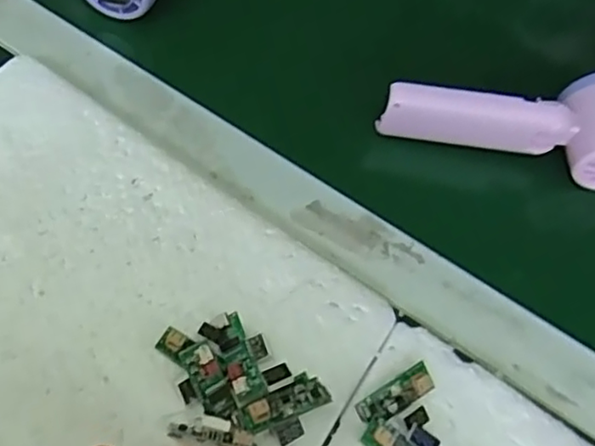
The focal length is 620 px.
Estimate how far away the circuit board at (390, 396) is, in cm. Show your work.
Edge pixels: (359, 419), (429, 373)
Actual size: about 3.9 cm
Size in pixels = sqrt((429 - 359)^2 + (419 - 373)^2) = 84 px
Depth = focal length * actual size / size in pixels = 620 * 3.9 / 84 = 28.8 cm
